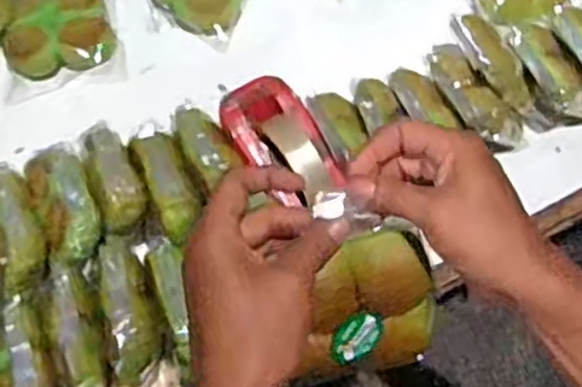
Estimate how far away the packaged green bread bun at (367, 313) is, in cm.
47.6
